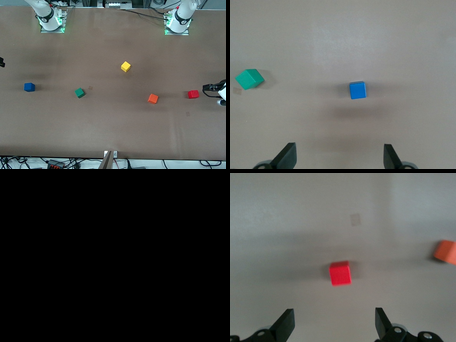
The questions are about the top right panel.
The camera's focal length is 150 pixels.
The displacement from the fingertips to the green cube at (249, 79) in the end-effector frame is 30.8 centimetres to the left, 6.8 centimetres up and 31.8 centimetres forward.
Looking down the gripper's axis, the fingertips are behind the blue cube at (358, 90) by 32.0 centimetres.
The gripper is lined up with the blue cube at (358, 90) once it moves 3.7 centimetres to the right and 3.1 centimetres up.
